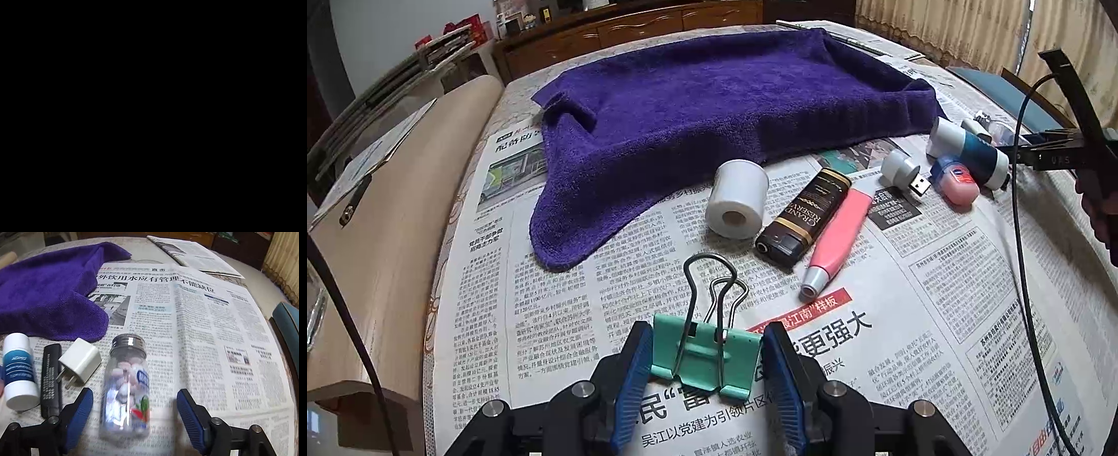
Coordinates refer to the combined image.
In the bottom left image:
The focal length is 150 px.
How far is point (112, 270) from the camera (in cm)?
24.8
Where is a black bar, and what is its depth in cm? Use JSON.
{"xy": [51, 378], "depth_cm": 12.2}
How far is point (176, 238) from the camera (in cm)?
147.0
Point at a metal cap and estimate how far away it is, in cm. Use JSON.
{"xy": [128, 340], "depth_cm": 12.3}
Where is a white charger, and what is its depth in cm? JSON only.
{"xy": [80, 364], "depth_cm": 11.6}
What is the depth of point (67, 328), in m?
0.154
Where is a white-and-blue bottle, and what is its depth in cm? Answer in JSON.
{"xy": [18, 371], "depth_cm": 10.2}
